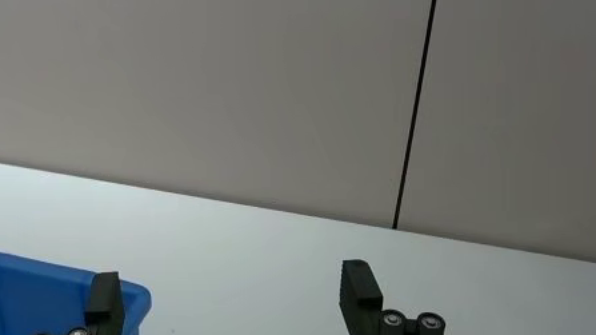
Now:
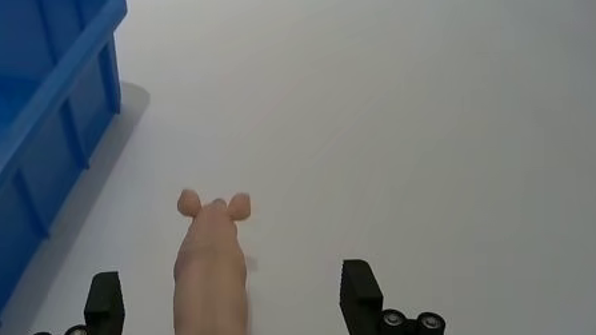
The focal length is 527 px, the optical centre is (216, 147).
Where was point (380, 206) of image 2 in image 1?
out of view
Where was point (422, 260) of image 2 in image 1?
out of view
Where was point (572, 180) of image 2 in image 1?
out of view
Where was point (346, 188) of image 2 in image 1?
out of view
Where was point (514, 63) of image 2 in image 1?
out of view
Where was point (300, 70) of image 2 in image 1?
out of view
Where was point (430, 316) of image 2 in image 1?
on the gripper
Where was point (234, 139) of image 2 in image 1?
out of view
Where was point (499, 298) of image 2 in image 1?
out of view
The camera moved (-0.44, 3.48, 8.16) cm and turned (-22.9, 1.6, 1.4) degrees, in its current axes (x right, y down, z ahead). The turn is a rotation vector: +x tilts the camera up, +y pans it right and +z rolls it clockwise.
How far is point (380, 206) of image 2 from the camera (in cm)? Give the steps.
Same point in image 1: out of view, so can't triangulate
Estimated depth ~ 28.2 cm
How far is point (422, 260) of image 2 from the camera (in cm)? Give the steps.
Same point in image 1: out of view, so can't triangulate
Estimated depth ~ 25.9 cm
